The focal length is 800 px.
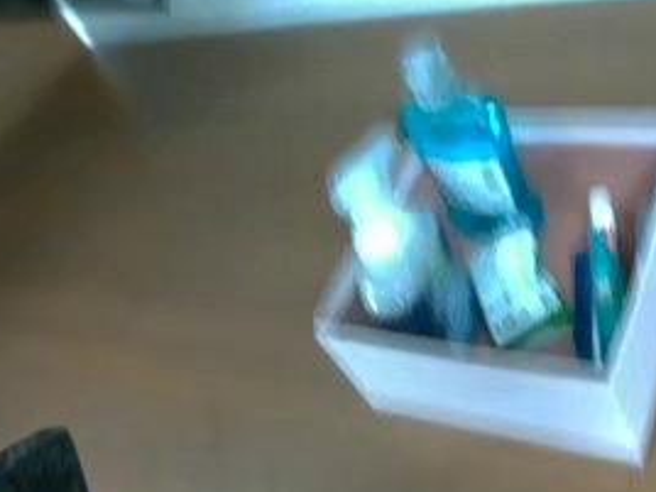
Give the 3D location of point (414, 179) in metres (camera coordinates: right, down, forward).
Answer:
(0.065, -0.048, 0.577)

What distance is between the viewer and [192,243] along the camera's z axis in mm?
790

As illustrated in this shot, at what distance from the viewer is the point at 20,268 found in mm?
898

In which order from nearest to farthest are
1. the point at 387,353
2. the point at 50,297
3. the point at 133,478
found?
the point at 387,353, the point at 133,478, the point at 50,297

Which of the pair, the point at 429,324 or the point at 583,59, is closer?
the point at 429,324

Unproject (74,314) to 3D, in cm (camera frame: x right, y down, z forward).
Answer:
(-23.1, 6.2, 79.8)

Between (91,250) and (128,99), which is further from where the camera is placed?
(128,99)

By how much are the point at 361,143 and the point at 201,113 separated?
0.828 ft

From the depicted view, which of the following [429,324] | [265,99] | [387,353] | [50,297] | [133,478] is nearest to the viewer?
[387,353]

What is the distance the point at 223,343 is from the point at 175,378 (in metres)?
0.05

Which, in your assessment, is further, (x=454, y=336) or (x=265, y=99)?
(x=265, y=99)

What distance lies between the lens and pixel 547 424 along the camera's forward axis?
0.46 m

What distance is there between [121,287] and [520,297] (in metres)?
0.42

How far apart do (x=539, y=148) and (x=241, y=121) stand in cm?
43.7

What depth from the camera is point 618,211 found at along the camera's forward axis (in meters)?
0.56

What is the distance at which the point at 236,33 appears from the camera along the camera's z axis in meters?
1.06

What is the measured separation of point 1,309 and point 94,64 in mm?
455

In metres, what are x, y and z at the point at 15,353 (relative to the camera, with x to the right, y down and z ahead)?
(-0.281, 0.097, 0.798)

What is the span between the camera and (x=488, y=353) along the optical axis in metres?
0.55

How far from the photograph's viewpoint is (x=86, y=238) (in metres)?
0.88

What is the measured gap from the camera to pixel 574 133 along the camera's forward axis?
0.53m

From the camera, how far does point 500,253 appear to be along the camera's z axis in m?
0.56

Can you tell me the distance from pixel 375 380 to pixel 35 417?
0.34m
